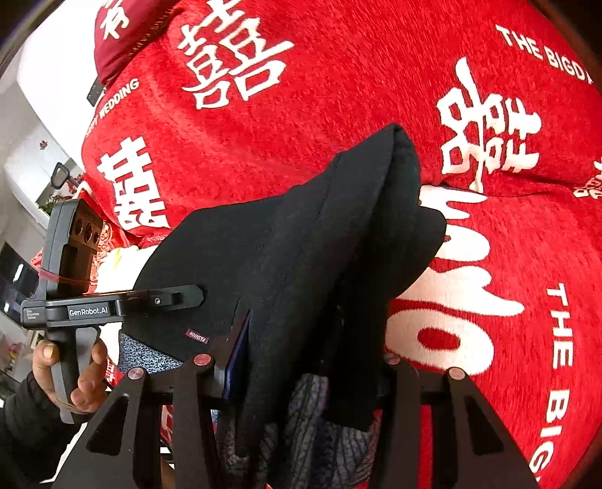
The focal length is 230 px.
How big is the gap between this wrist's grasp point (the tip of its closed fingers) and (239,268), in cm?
8.2

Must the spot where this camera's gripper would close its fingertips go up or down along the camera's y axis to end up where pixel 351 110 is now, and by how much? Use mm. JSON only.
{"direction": "up", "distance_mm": 241}

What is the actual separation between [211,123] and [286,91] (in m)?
0.164

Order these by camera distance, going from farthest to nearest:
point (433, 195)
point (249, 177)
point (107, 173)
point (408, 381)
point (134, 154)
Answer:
1. point (107, 173)
2. point (134, 154)
3. point (249, 177)
4. point (433, 195)
5. point (408, 381)

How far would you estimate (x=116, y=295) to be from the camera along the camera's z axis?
0.124 m

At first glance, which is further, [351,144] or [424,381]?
[351,144]

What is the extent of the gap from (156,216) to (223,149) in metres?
0.342

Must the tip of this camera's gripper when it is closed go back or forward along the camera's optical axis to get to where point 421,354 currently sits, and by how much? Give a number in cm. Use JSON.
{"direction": "forward", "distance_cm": 5.1}

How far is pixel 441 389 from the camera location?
62 mm

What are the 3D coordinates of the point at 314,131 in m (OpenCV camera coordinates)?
(0.028, -0.187, 0.310)

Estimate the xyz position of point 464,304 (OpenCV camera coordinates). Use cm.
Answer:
(17.6, 5.0, 19.0)

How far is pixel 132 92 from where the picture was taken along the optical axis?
0.377m

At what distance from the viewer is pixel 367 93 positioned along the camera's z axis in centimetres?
25.1

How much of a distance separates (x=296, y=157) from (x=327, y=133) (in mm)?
67

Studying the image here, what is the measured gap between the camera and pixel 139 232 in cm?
70.8

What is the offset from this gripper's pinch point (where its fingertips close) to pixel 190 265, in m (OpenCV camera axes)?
(-0.107, -0.027, 0.089)

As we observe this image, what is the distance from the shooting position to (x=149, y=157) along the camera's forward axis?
0.494m

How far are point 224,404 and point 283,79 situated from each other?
0.401 m

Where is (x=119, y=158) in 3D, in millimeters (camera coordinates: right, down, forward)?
(-567, -314, 534)

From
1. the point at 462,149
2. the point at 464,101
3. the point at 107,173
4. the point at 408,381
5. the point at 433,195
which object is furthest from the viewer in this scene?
the point at 107,173

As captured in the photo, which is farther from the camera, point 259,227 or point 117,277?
point 117,277

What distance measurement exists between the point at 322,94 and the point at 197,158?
1.002ft

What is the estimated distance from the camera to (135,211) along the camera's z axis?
2.039ft

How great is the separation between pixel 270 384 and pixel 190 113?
0.495 metres

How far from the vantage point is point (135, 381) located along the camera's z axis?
60mm

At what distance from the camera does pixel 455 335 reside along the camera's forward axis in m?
0.176

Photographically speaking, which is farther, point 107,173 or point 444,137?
point 107,173
